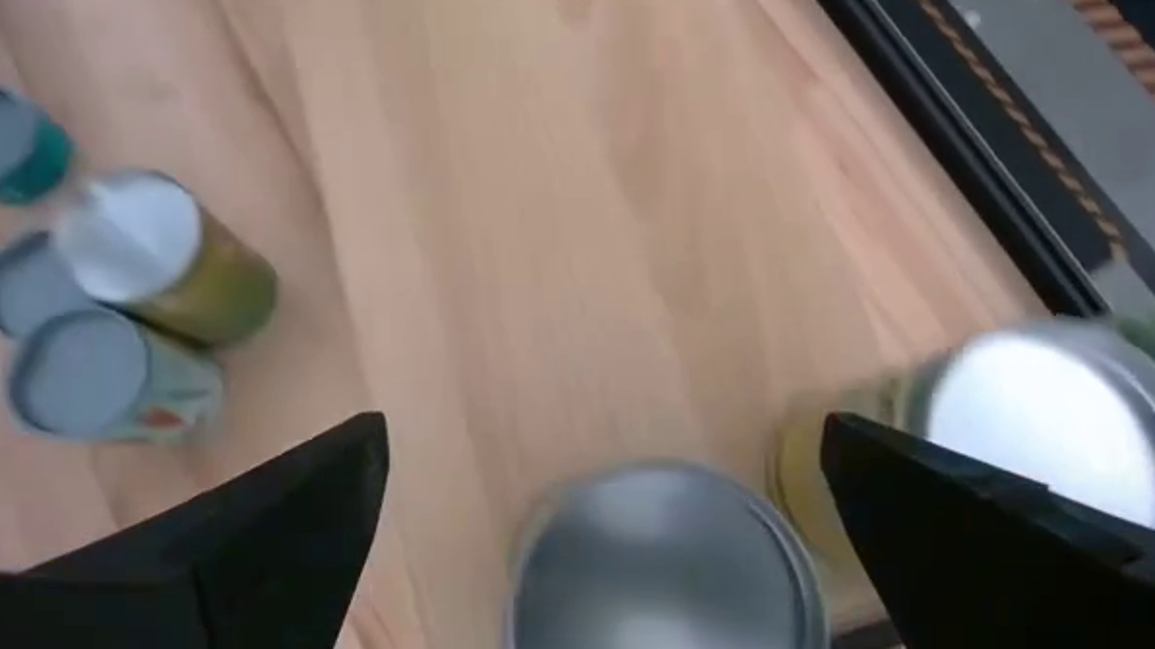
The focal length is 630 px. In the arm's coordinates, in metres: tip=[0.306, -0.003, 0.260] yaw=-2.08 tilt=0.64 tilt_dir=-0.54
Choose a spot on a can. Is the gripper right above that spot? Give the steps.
Can: at (109, 384)
Going straight down, the gripper lands at: (576, 472)
Offset right in the image ≈ -0.216 m
Offset up in the image ≈ 0.042 m
Image right, in the arm's axes = (cos(yaw), sin(yaw)) = (cos(-2.08), sin(-2.08)) = (-0.487, -0.873)
Image up, in the arm's axes = (-sin(yaw), cos(yaw)) = (0.873, -0.487)
Move = offset right × image right + offset up × image up = -0.216 × (-0.487, -0.873) + 0.042 × (0.873, -0.487) = (0.142, 0.168) m
Target = tip + move = (0.306, -0.003) + (0.142, 0.168) = (0.448, 0.165) m
Distance to move = √(0.142² + 0.168²) = 0.220 m
Lined up (within 0.02 m)? 0.220 ≥ 0.02, so no
